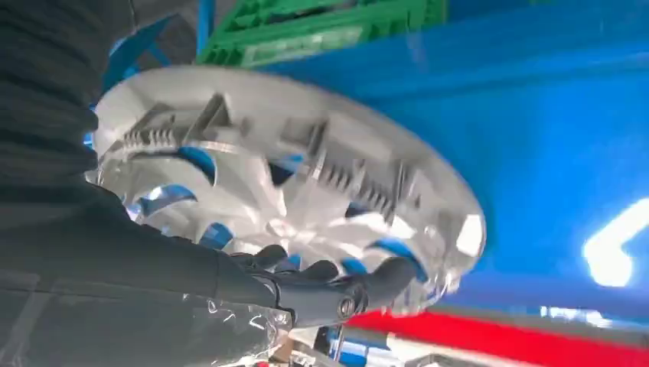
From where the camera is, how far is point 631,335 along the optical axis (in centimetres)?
31.9

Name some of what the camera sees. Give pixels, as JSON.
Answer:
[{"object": "cover", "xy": [306, 192]}]
